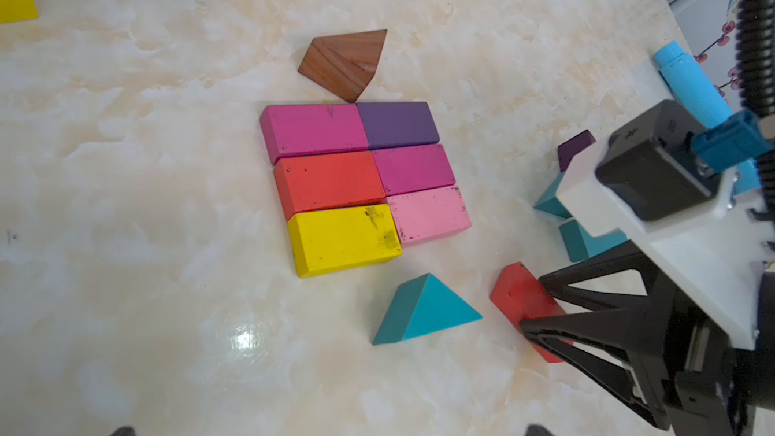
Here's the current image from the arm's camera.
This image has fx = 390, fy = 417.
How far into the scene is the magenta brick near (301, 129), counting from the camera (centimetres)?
22.0 centimetres
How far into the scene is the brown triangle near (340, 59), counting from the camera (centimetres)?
23.3 centimetres
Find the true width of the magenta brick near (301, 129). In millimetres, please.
29 millimetres
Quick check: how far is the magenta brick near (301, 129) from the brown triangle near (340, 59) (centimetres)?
4.9 centimetres
